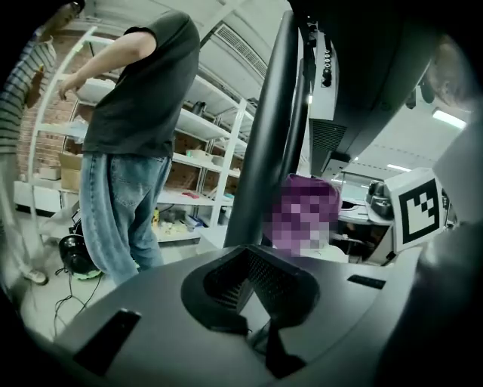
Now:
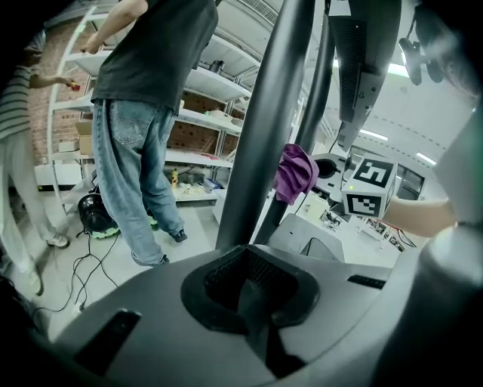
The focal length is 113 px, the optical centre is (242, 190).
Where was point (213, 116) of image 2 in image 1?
[195, 156]
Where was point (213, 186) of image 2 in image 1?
[195, 223]
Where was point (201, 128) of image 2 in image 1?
[183, 166]
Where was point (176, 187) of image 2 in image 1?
[158, 227]
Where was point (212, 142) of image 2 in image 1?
[193, 178]
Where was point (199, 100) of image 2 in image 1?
[181, 138]
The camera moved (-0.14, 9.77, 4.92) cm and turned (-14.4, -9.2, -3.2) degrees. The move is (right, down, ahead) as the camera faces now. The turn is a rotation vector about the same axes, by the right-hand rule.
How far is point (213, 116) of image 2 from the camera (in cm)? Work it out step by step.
Match in image 1: (195, 156)
Lens distortion: too large to triangulate
Depth: about 117.2 cm
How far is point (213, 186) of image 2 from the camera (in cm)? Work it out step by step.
Match in image 1: (195, 223)
Lens distortion: small
Corrected for the turn = (195, 223) rotated by (14.4, 9.2, 3.2) degrees = (216, 191)
Parallax in y = 191 - 186 = 5 px, too small to triangulate
Depth: about 146.3 cm
